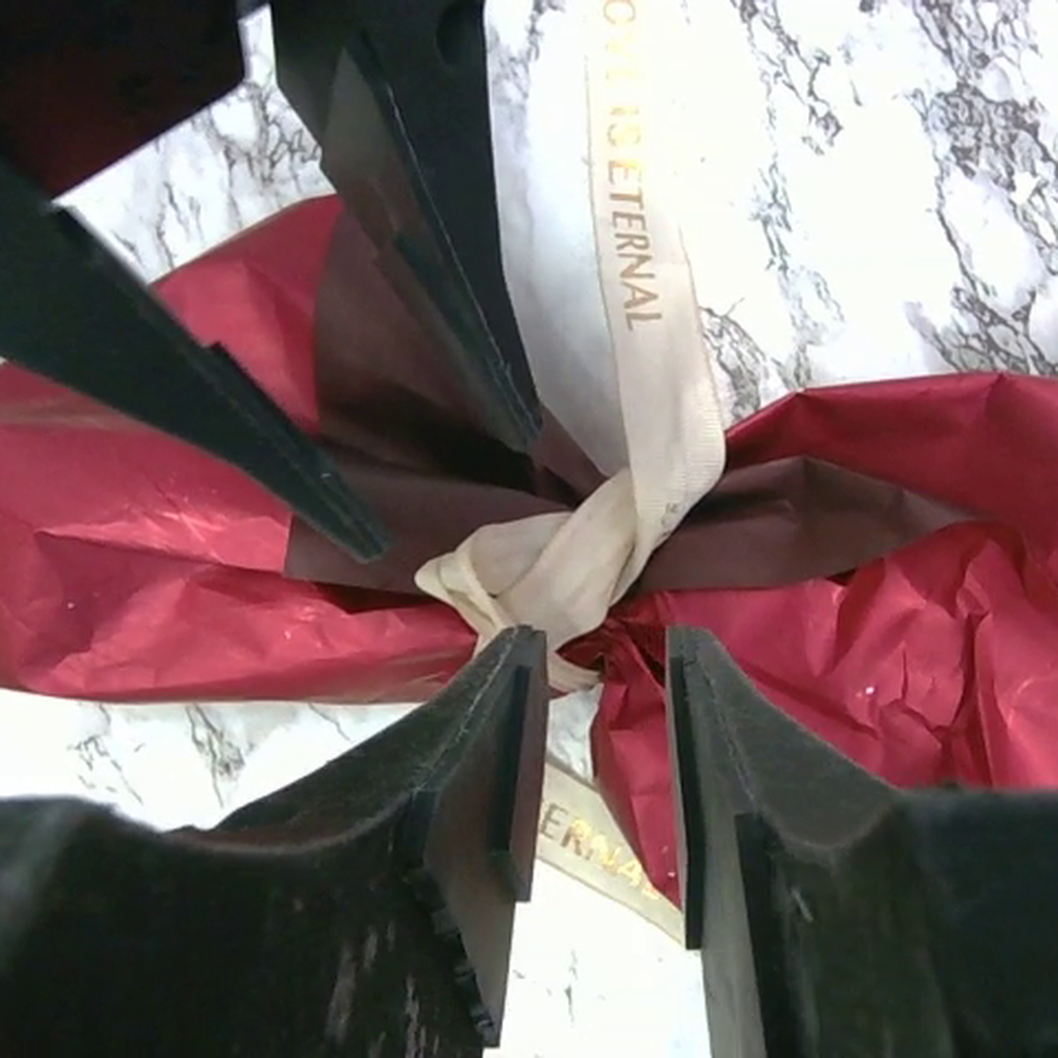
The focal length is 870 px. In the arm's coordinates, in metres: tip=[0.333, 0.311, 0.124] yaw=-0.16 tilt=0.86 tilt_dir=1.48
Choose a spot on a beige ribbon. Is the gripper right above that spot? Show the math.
Beige ribbon: at (552, 571)
Spot straight below the gripper: (637, 614)
Error right in the picture ≈ -0.019 m
Error up in the picture ≈ 0.010 m
Picture right, in the arm's axes = (cos(yaw), sin(yaw)) = (cos(-0.16), sin(-0.16)) = (0.987, -0.159)
Picture up, in the arm's axes = (-sin(yaw), cos(yaw)) = (0.159, 0.987)
Move = error right · picture right + error up · picture up = -0.019 · (0.987, -0.159) + 0.010 · (0.159, 0.987) = (-0.017, 0.013) m
New position = tip + move = (0.333, 0.311) + (-0.017, 0.013) = (0.316, 0.324) m
Distance to move = √((-0.017)² + 0.013²) = 0.021 m
Lined up (within 0.02 m)? 0.021 ≥ 0.02, so no
